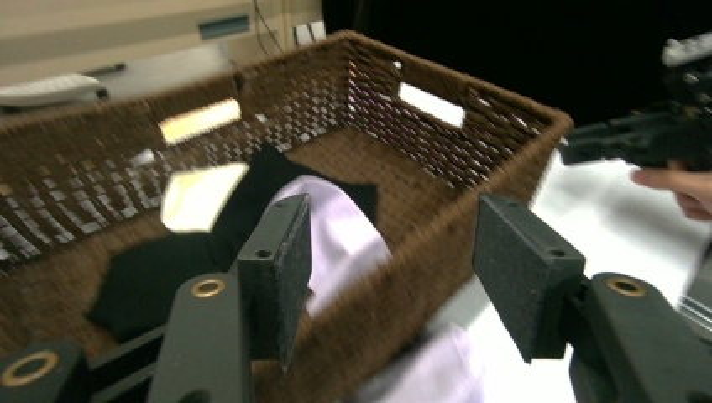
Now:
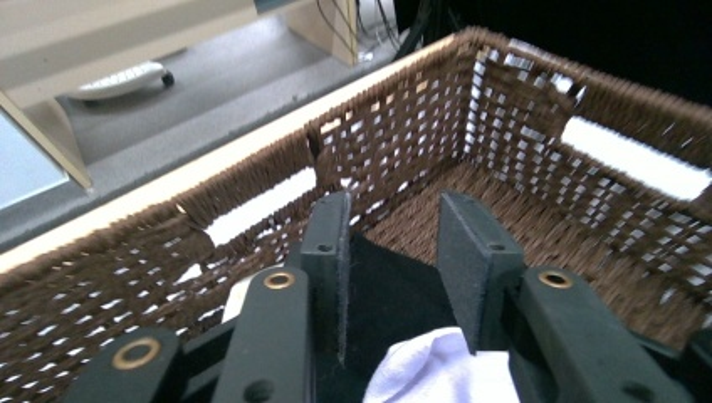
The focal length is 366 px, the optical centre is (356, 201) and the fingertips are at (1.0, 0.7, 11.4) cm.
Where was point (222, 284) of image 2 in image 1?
[165, 170]
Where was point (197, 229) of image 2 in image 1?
[155, 121]
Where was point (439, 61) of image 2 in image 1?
[325, 46]
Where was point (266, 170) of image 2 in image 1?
[206, 92]
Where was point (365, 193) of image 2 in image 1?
[273, 130]
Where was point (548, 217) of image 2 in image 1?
[399, 156]
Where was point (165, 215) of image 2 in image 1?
[136, 105]
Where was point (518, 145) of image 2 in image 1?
[377, 107]
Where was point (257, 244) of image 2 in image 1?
[193, 146]
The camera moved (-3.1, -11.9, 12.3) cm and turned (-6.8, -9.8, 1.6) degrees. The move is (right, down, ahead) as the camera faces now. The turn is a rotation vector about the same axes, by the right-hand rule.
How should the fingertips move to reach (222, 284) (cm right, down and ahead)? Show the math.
In image 1: (165, 170)
Lens distortion: small
Corrected for the turn = (165, 170) rotated by (6.8, 9.8, -1.6) degrees = (235, 134)
Disparity in y = 134 - 284 = -150 px
Pixels from centre = 134 - 201 = -67 px
Depth = (focal length · move down - pixels from centre · move ahead) / disparity = (366 · (-11.9) - (-67) · 12.3) / (-150) = (-4355.4 - (-824.1)) / (-150) = -3531.3 / (-150) = 23.5 cm
Right of the camera = (x - centre x) · depth / focal length = (222 - 356) · 23.5 / 366 = -8.6 cm
Down from the camera = (y - centre y) · depth / focal length = (284 - 201) · 23.5 / 366 = 5.3 cm
Offset = (right, down, depth) - fingertips = (-8.6, 5.3, 23.5) - (1.0, 0.7, 11.4) = (-9.6, 4.6, 12.1) cm
Between the fingers? no
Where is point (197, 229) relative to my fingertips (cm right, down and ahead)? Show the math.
In image 1: (155, 121)
Lens distortion: small
Corrected for the turn = (155, 121) rotated by (6.8, 9.8, -1.6) degrees = (223, 87)
Disparity in y = 87 - 229 = -142 px
Pixels from centre = 87 - 201 = -114 px
Depth = (focal length · move down - pixels from centre · move ahead) / disparity = (366 · (-11.9) - (-114) · 12.3) / (-142) = (-4355.4 - (-1402.2)) / (-142) = -2953.2 / (-142) = 20.8 cm
Right of the camera = (x - centre x) · depth / focal length = (197 - 356) · 20.8 / 366 = -9.0 cm
Down from the camera = (y - centre y) · depth / focal length = (229 - 201) · 20.8 / 366 = 1.6 cm
Offset = (right, down, depth) - fingertips = (-9.0, 1.6, 20.8) - (1.0, 0.7, 11.4) = (-10.0, 0.9, 9.4) cm
Between the fingers? no
